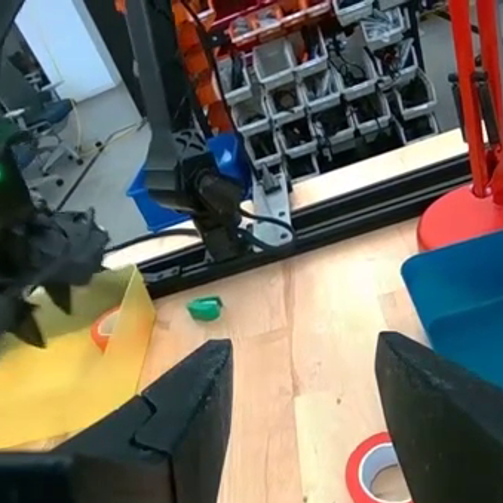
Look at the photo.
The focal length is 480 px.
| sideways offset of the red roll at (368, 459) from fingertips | 0.06 meters to the right |
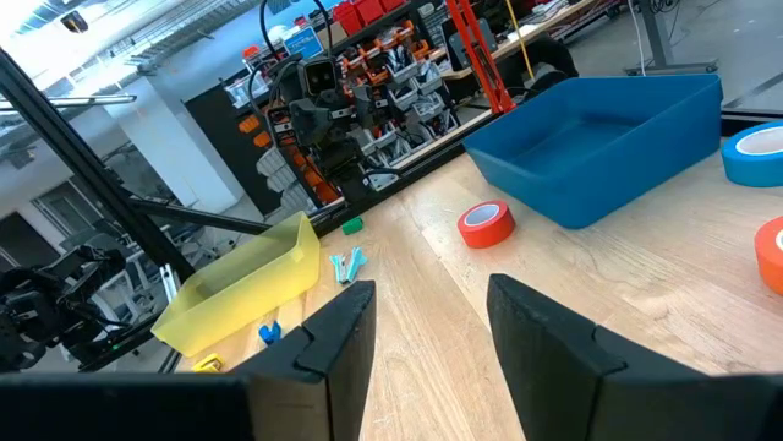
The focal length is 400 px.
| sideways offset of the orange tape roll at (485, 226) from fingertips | 0.09 meters to the right |
